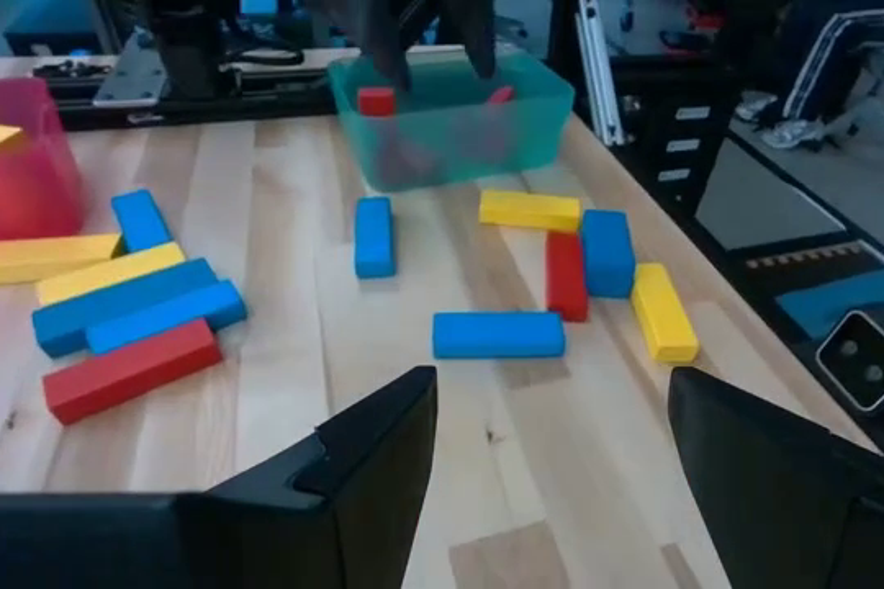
> After a horizontal mirror of the image, is the yellow block @ (673, 344) found to the right or left of the blue block @ (63, 319)?
left
> Suppose a straight sweep across the picture passes the blue block @ (63, 319) and then the yellow block @ (673, 344). Does it end on the left or right side?
right
> Which side edge of the frame is the red block @ (95, 385) farthest from: right or left?
right
